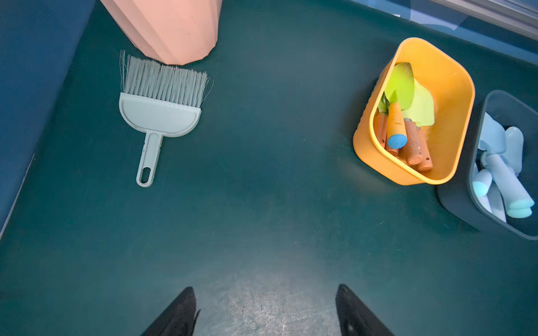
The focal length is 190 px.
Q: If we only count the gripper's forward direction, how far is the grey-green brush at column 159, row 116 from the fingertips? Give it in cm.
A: 23.6 cm
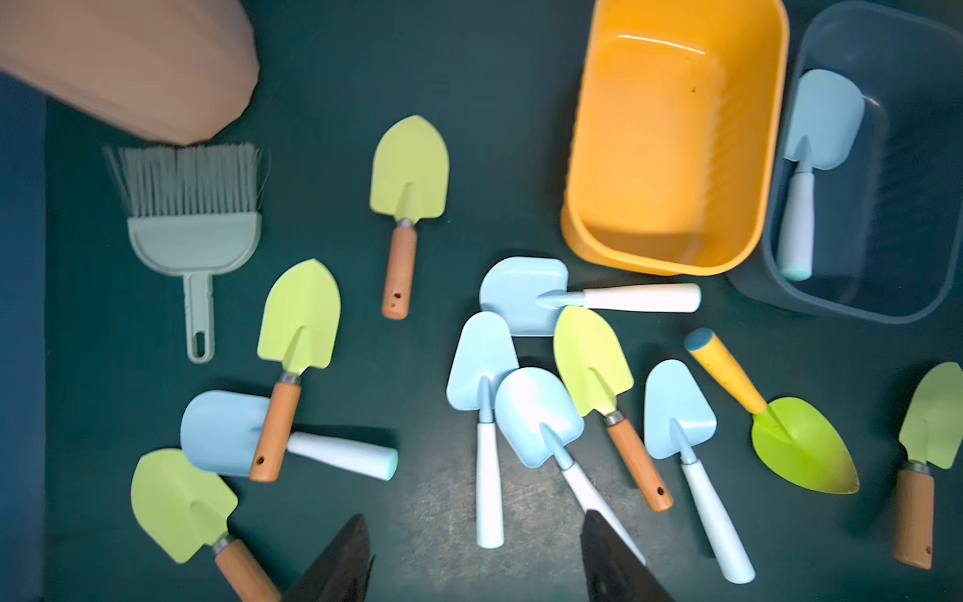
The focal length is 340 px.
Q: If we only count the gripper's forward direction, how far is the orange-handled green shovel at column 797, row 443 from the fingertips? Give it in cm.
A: 18.3 cm
